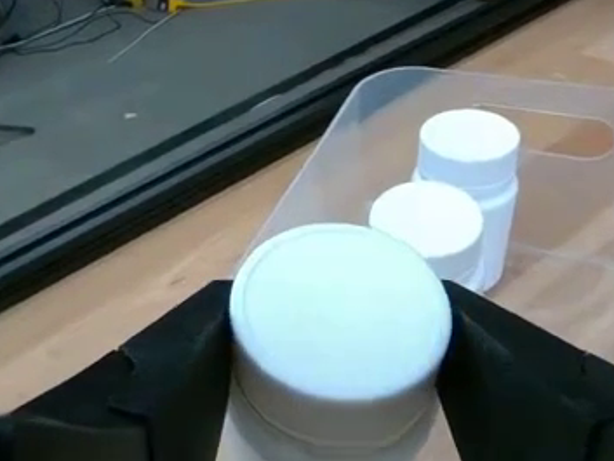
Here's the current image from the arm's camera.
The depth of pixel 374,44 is 219.8 cm.
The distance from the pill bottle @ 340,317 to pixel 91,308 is 20.3 cm.
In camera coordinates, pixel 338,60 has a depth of 214.8 cm.
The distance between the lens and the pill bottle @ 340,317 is 9.5 cm.
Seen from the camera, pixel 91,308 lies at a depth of 26.4 cm.
